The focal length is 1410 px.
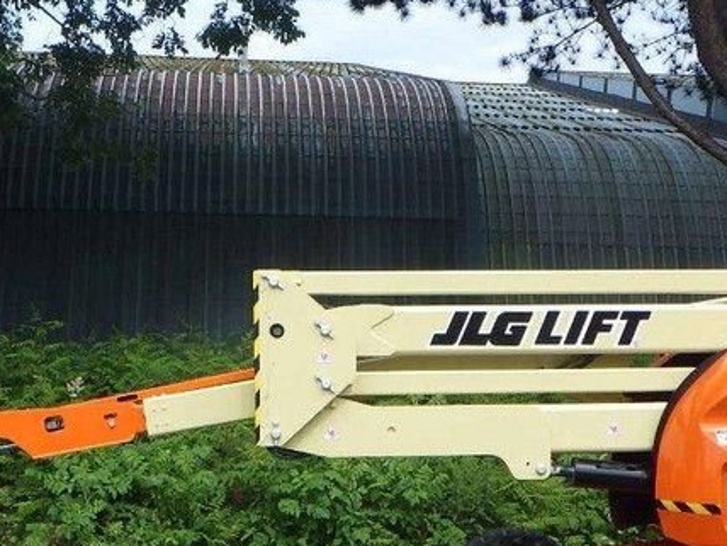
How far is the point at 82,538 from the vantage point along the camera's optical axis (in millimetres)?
9503

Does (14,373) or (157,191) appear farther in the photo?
(157,191)

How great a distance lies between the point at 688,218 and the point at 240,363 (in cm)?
688

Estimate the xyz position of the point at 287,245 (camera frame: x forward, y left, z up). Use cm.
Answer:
(1652, 89, 31)

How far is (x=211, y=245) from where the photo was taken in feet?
53.8

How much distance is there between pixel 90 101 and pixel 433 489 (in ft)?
22.6

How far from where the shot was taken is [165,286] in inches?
635

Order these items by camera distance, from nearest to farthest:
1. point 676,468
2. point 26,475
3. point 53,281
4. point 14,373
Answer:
point 676,468 → point 26,475 → point 14,373 → point 53,281

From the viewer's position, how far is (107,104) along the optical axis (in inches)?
590

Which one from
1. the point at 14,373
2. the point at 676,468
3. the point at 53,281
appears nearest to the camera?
the point at 676,468

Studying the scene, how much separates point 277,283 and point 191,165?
10.2 m

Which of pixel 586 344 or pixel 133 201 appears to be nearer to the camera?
pixel 586 344

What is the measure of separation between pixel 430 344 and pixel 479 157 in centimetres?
1095

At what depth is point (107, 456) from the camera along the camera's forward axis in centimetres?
1030

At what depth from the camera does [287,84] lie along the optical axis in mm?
18272

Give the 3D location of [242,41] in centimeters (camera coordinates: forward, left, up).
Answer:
(1394, 119, 225)

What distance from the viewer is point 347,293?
709 cm

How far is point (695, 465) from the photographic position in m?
6.47

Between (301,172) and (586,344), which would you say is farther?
(301,172)

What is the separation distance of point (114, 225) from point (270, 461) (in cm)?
685

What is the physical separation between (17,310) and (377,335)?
982 centimetres

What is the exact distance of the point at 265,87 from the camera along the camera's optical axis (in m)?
18.1

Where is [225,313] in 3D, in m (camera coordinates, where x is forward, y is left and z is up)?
(16.10, 1.59, -0.47)
